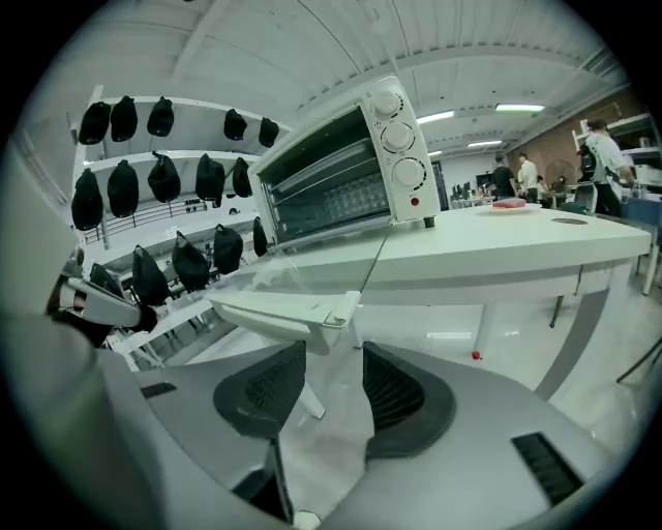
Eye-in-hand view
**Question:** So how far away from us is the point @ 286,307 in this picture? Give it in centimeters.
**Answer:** 12.5 cm

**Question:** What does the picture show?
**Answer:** A fisheye view past two gripper fingers shows a white toaster oven on a white table in a large workspace, with rows of black bags on the left and people in the background.

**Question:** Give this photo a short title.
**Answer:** Gripper facing a toaster oven

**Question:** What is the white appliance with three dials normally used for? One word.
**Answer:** Cooking

